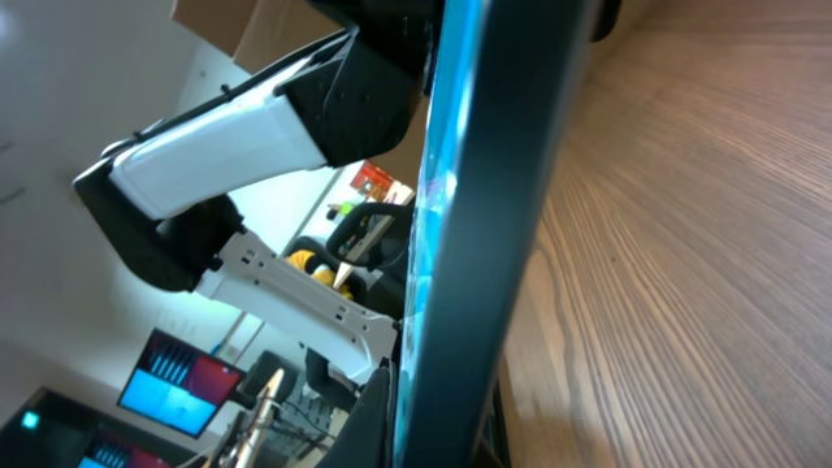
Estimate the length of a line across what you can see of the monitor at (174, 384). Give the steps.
Real size ≈ 32.4 cm
Endpoints: (135, 365), (220, 408)
Apparent size = sqrt((220 - 135)^2 + (408 - 365)^2) = 95 px
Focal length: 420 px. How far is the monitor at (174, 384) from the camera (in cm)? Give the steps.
Depth = focal length * real size / apparent size = 420 * 32.4 / 95 = 143.2 cm
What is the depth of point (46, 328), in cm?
308.9
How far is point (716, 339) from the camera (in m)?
0.326
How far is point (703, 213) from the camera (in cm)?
40.3
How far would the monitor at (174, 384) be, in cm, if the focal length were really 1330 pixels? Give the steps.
Depth = focal length * real size / apparent size = 1330 * 32.4 / 95 = 453.6 cm
